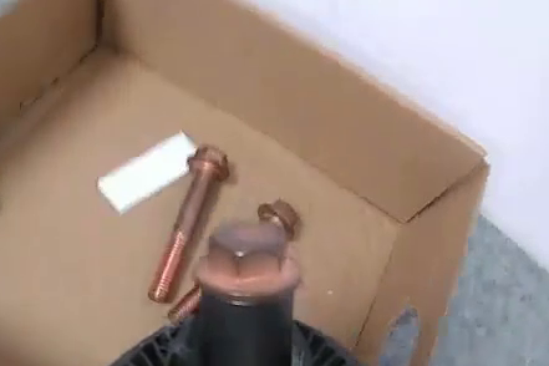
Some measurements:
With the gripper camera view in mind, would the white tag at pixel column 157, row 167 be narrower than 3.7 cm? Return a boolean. true
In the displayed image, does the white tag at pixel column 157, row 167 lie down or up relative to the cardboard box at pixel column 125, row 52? down
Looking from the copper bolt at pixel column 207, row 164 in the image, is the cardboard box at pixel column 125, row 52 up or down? up
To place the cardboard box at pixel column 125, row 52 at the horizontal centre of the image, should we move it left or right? right
